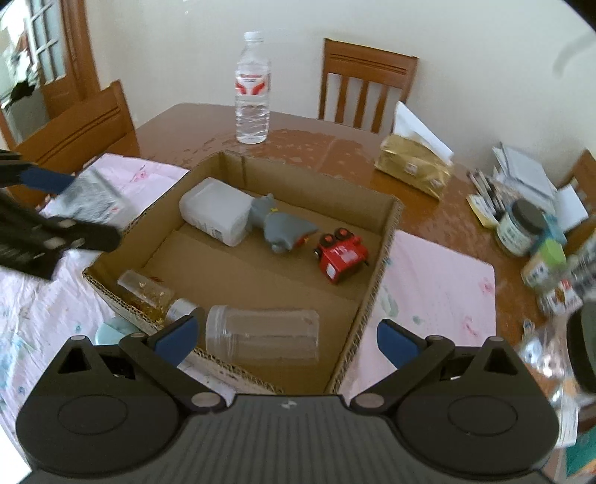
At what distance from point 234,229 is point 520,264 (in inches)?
17.43

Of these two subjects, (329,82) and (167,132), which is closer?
(167,132)

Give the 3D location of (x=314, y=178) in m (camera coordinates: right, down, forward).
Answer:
(0.031, -0.095, 0.330)

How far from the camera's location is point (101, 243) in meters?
0.14

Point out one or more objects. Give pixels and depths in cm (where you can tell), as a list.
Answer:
- grey toy animal (279,227): 28.7 cm
- red toy vehicle (341,257): 27.9 cm
- tissue pack (414,168): 41.0 cm
- clear plastic jar (263,335)
- white plastic container (216,216): 30.0 cm
- box (298,280): 29.5 cm

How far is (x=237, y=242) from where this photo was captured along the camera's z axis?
1.046 feet

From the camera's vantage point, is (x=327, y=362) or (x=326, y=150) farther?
(x=326, y=150)

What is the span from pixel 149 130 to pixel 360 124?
87.2cm

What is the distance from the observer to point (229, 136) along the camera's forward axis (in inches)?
20.58

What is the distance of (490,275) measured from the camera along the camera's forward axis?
1.049ft

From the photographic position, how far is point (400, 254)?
0.34 m

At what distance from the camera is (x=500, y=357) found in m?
0.07

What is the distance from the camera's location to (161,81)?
1.28m

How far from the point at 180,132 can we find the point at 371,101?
83.5 cm

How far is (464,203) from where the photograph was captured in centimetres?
42.3

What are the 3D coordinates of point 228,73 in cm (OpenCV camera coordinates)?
(-30.3, -91.1, 115.3)

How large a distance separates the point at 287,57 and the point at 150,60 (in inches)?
34.00
